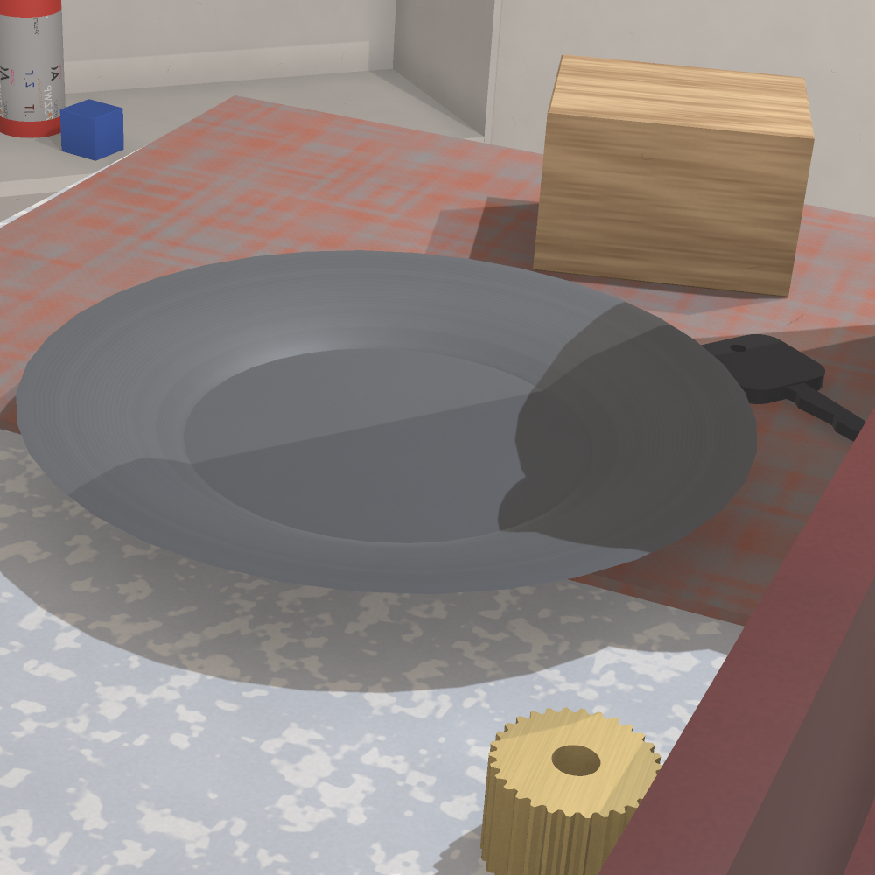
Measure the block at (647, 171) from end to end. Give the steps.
Real size ≈ 6.6 cm
Edge pixels: (544, 160), (806, 188)
Apparent size = √((806 − 544)² + (188 − 160)²) = 263 px
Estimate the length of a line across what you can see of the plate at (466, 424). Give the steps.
Real size ≈ 15.0 cm
Edge pixels: (17, 409), (756, 434)
Apparent size = √((756 − 17)² + (434 − 409)²) = 739 px
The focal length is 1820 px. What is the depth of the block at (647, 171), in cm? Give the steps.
Depth = focal length × real size ÷ apparent size = 1820 × 6.6 ÷ 263 = 45.7 cm
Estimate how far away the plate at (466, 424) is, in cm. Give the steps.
Depth = focal length × real size ÷ apparent size = 1820 × 15.0 ÷ 739 = 36.9 cm
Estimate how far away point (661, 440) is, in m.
0.376
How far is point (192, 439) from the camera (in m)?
0.378
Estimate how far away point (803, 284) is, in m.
0.482
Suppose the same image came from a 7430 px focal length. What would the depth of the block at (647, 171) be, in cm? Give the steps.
Depth = focal length × real size ÷ apparent size = 7430 × 6.6 ÷ 263 = 186.5 cm
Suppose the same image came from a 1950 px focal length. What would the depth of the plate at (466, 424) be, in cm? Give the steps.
Depth = focal length × real size ÷ apparent size = 1950 × 15.0 ÷ 739 = 39.6 cm
